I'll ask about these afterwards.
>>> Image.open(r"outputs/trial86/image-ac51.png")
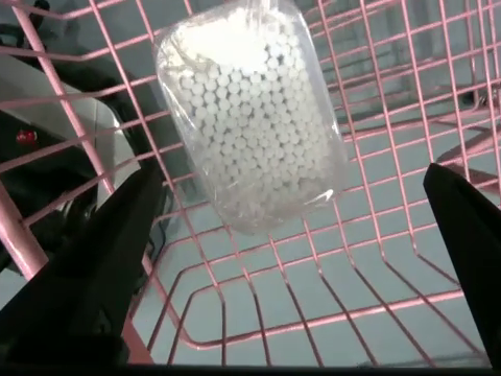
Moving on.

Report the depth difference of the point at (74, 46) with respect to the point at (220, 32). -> 24.6 inches
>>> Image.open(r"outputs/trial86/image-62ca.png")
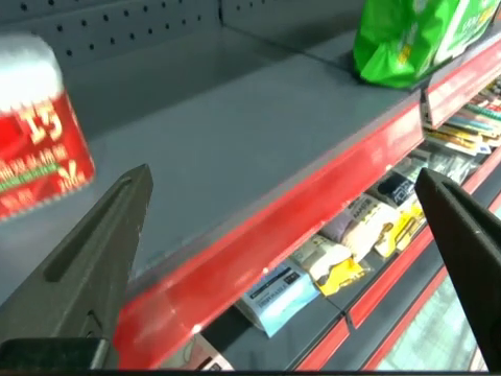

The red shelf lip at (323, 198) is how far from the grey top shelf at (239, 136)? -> 3.3 inches
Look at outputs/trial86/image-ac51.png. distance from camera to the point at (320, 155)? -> 5.8 inches
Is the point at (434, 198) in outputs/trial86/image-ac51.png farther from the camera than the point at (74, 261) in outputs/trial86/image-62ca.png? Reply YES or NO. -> YES
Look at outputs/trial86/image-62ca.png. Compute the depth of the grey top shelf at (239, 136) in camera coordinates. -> 10.9 inches
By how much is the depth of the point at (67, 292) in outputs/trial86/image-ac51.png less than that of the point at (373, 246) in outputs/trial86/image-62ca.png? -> 23.7 inches
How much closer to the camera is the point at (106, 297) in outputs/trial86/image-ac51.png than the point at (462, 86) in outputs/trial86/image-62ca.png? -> 10.8 inches
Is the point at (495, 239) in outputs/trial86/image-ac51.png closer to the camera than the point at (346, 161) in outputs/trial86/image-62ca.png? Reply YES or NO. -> YES
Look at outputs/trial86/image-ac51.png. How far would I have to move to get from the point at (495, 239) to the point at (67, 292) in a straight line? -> 3.9 inches
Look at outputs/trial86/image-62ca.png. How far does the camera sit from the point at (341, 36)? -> 17.2 inches
